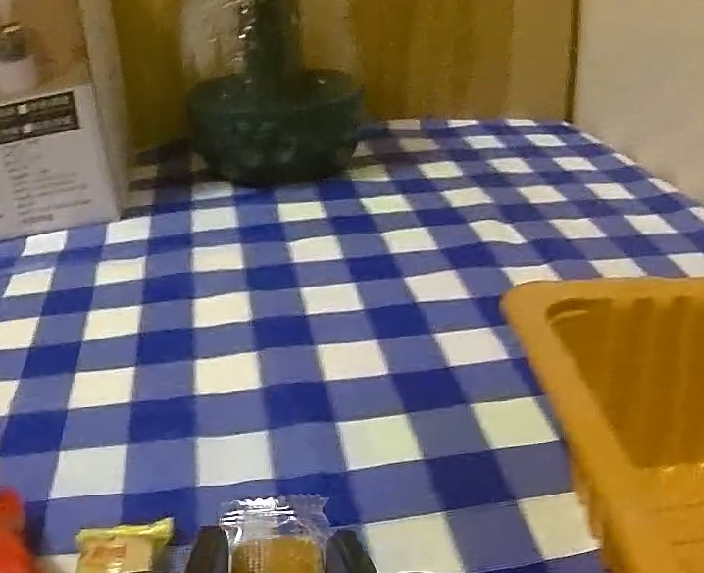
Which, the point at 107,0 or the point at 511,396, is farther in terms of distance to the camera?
the point at 107,0

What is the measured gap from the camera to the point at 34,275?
0.40 m

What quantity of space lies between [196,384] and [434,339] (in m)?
0.11

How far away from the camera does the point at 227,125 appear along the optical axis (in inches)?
18.99

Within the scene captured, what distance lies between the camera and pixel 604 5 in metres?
0.58

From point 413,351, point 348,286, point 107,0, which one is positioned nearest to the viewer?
point 413,351

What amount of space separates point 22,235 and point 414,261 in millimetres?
257

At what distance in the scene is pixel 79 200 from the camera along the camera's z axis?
45.1 cm

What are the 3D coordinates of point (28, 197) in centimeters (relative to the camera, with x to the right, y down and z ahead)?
(-20.7, -6.2, 44.3)

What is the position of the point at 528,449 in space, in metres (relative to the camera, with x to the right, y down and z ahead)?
(0.068, 0.060, 0.269)

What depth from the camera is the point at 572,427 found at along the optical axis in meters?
0.18

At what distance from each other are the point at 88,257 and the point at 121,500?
212 mm

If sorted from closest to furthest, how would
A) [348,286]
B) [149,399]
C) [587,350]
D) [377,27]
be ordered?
[587,350], [149,399], [348,286], [377,27]

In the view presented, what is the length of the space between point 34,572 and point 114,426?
0.330 ft

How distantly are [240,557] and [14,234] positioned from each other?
15.50 inches

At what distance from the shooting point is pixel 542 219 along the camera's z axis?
0.46 meters

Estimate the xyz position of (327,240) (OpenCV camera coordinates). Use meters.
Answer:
(-0.014, -0.027, 0.431)

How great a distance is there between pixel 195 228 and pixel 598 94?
1.257 feet

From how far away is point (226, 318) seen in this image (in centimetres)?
35.4

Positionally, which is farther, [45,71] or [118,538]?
[45,71]

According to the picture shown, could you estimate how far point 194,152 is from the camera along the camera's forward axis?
1.884 feet

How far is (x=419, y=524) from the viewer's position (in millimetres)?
236

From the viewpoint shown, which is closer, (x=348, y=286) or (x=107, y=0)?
(x=348, y=286)
